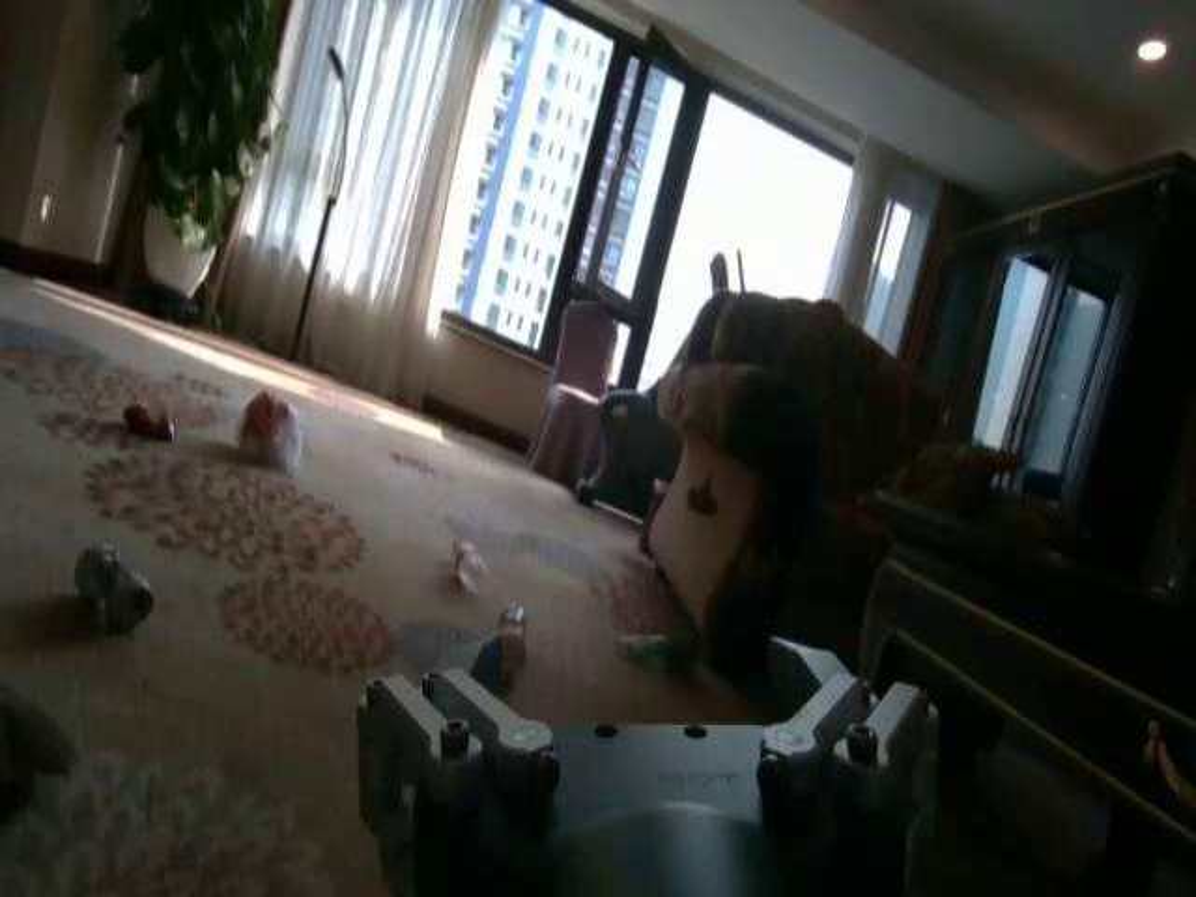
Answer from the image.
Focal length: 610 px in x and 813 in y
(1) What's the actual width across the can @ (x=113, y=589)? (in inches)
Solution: About 3.2 inches.
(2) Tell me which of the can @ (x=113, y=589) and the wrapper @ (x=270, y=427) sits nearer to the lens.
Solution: Should be the can.
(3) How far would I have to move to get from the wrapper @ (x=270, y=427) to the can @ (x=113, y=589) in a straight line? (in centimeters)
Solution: Best guess: 93.9 centimeters.
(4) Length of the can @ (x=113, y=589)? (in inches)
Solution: It's about 4.8 inches long.
